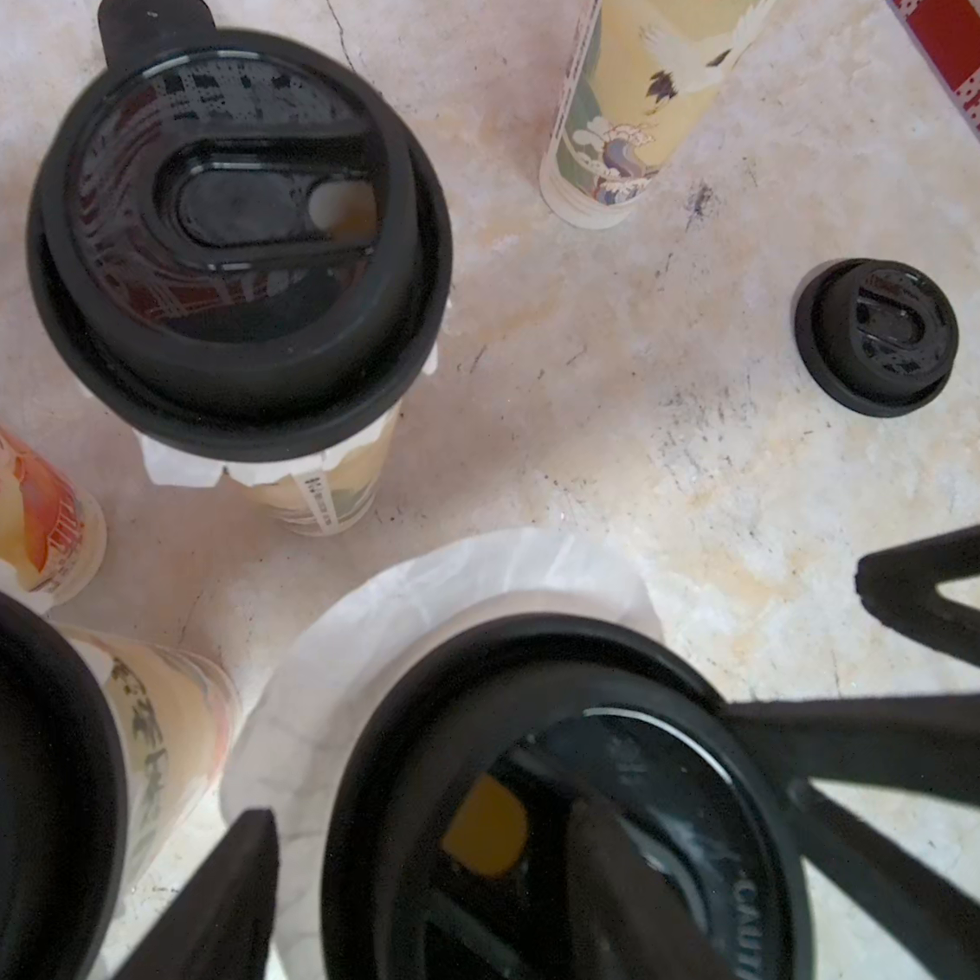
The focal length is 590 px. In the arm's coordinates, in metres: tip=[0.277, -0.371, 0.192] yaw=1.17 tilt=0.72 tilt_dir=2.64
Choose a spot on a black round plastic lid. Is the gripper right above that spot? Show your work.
Black round plastic lid: at (371, 897)
Going straight down, the gripper lands at: (418, 839)
Offset right in the picture: about -0.008 m
Offset up in the picture: about -0.005 m
Picture right, in the arm's axes = (cos(yaw), sin(yaw)) = (cos(1.17), sin(1.17)) = (0.390, 0.921)
Picture up, in the arm's axes = (-sin(yaw), cos(yaw)) = (-0.921, 0.390)
Move = offset right * picture right + offset up * picture up = -0.008 * (0.390, 0.921) + (-0.005) * (-0.921, 0.390) = (0.001, -0.009) m
New position = tip + move = (0.277, -0.371) + (0.001, -0.009) = (0.278, -0.380) m
Length of the move = sqrt(0.001^2 + (-0.009)^2) = 0.009 m
Lined up (within 0.02 m)? 0.009 < 0.02, so yes
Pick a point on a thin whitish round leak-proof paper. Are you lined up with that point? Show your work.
Thin whitish round leak-proof paper: at (475, 571)
Going straight down, the gripper lands at: (418, 839)
Offset right in the picture: about 0.011 m
Offset up in the picture: about 0.041 m
Picture right, in the arm's axes = (cos(yaw), sin(yaw)) = (cos(1.17), sin(1.17)) = (0.390, 0.921)
Picture up, in the arm's axes = (-sin(yaw), cos(yaw)) = (-0.921, 0.390)
Move = offset right * picture right + offset up * picture up = 0.011 * (0.390, 0.921) + 0.041 * (-0.921, 0.390) = (-0.033, 0.026) m
New position = tip + move = (0.277, -0.371) + (-0.033, 0.026) = (0.244, -0.345) m
Length of the move = sqrt((-0.033)^2 + 0.026^2) = 0.042 m
Lined up (within 0.02 m)? 0.042 >= 0.02, so no
